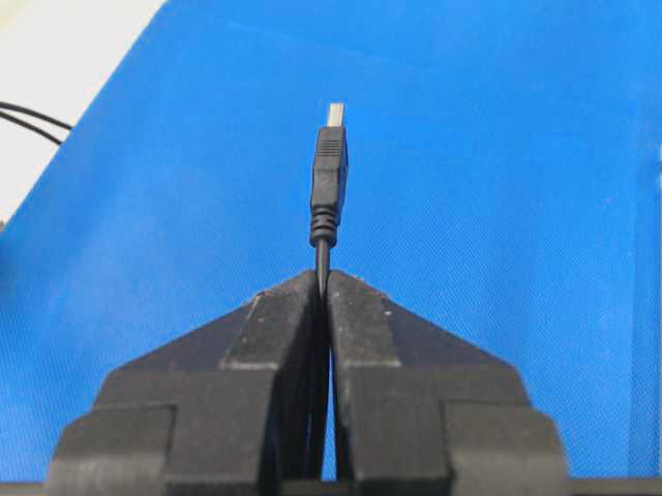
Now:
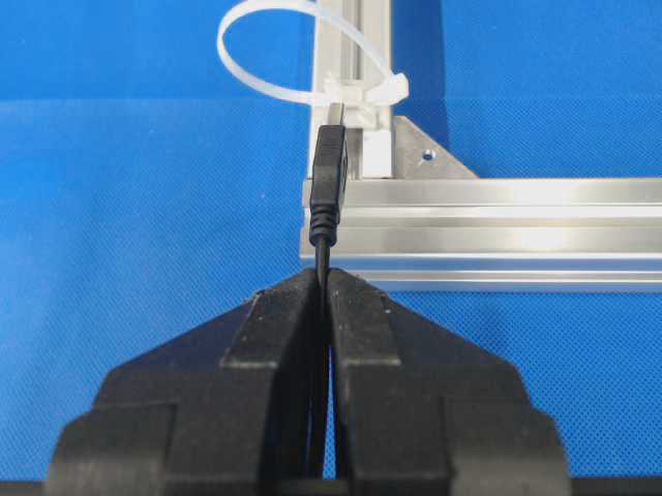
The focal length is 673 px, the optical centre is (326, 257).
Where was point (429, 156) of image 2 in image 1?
out of view
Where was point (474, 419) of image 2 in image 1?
on the gripper
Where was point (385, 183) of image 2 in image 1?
out of view
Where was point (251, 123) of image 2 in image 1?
out of view
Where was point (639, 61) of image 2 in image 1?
out of view
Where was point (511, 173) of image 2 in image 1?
out of view
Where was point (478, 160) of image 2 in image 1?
out of view
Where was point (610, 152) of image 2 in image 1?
out of view
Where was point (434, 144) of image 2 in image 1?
out of view
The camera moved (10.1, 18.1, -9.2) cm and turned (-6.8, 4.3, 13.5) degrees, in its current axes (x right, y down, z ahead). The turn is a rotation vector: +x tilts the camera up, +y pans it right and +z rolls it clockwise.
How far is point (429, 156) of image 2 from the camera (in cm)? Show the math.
In image 1: out of view, so can't triangulate
Estimated depth ≈ 23.8 cm
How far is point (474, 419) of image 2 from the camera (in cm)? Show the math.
In image 1: it moves with the camera, so can't triangulate
Estimated depth ≈ 7.1 cm
